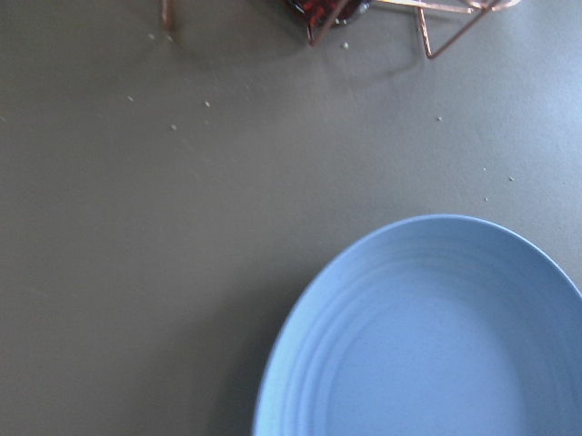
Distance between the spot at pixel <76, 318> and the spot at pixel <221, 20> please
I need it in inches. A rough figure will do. 7 inches
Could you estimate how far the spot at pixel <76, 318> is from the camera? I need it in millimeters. 198 millimeters
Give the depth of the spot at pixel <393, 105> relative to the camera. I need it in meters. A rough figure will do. 0.28 meters
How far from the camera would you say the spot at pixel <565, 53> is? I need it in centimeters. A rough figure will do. 35 centimeters
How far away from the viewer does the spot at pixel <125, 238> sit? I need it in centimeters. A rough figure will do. 21 centimeters
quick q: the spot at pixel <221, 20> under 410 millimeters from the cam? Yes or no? yes
